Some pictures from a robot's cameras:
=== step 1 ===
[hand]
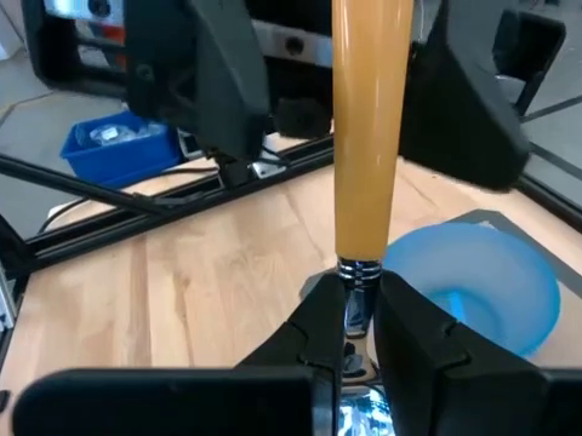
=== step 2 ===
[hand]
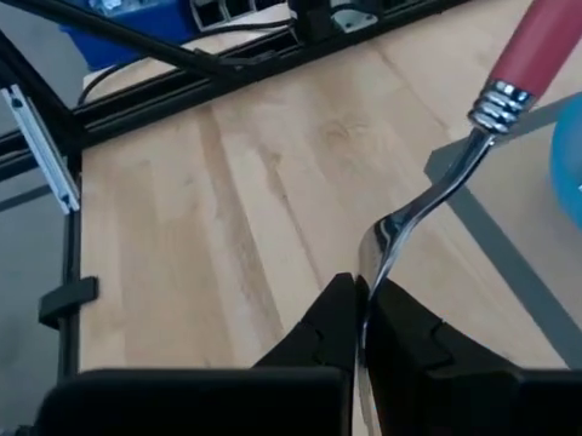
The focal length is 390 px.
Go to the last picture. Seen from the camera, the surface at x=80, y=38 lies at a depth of 1.916 m.
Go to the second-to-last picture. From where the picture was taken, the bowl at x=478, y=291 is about 0.423 m away.
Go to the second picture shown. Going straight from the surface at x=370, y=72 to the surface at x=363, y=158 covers 0.153 m.
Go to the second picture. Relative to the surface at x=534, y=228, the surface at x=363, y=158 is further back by 0.093 m.
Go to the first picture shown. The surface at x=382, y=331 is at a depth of 0.086 m.
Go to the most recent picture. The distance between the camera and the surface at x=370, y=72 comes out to 0.505 m.
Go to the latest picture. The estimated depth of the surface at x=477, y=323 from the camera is 0.297 m.
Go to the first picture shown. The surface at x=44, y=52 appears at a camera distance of 0.129 m.
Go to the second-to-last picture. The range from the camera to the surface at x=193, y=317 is 0.497 m.
